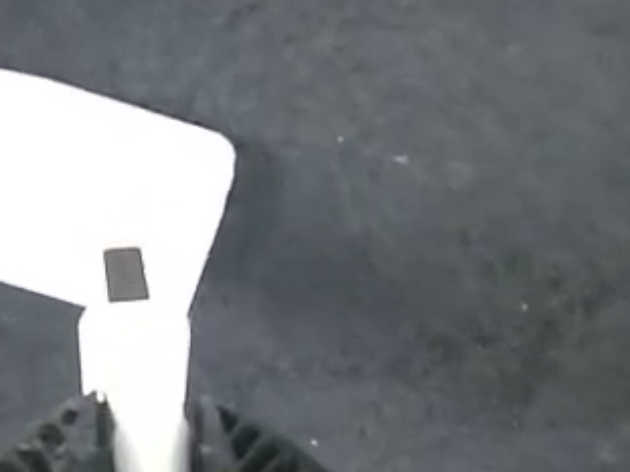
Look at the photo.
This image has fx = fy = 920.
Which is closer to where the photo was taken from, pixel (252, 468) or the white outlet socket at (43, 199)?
Pixel (252, 468)
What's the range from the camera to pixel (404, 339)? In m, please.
0.177 m
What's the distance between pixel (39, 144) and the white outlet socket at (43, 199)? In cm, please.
0.8 cm
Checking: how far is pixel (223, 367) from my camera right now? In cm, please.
18.1 cm
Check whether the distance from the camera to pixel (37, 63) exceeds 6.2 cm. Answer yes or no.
Yes
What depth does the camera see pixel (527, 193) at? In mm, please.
161 mm
